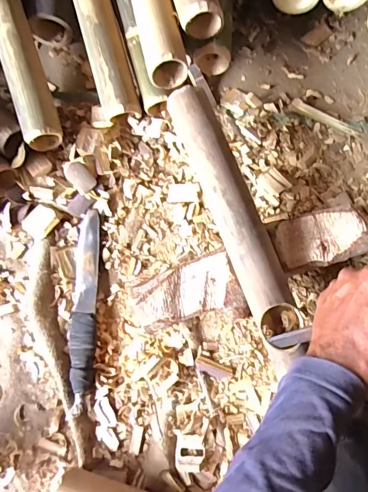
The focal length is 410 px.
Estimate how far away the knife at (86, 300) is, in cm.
57.6
